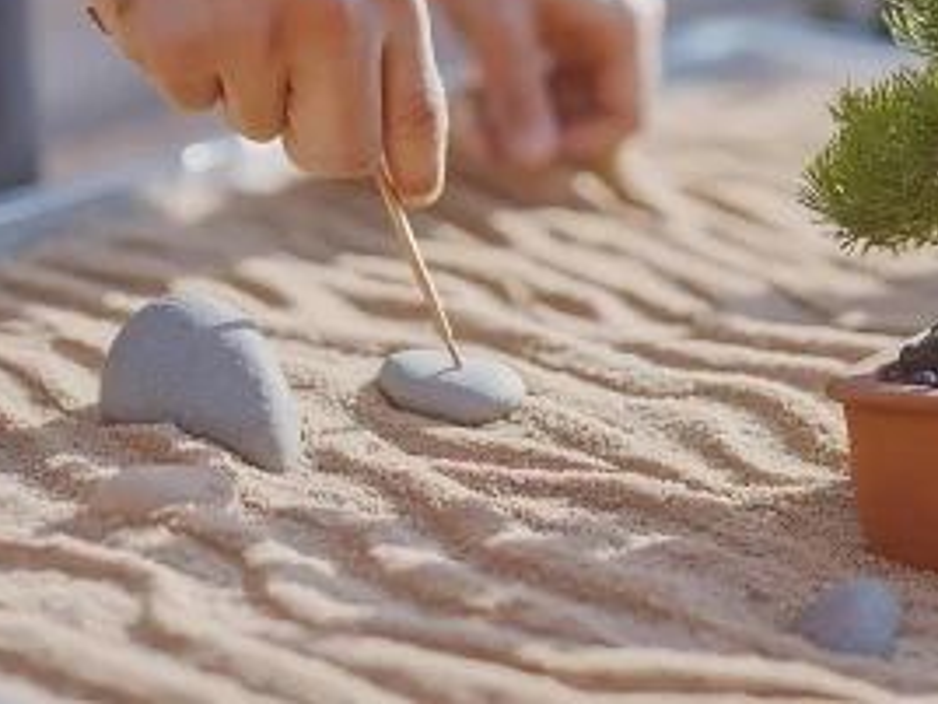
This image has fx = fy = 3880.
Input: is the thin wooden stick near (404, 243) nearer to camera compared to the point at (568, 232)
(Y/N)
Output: Y
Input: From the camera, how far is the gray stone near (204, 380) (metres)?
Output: 1.064 m
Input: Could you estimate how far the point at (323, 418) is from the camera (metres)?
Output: 1.101 m
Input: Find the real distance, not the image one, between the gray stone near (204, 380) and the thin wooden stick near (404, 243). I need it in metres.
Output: 0.101 m
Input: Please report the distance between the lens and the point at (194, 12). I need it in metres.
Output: 1.038 m
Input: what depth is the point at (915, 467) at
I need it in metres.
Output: 0.993 m
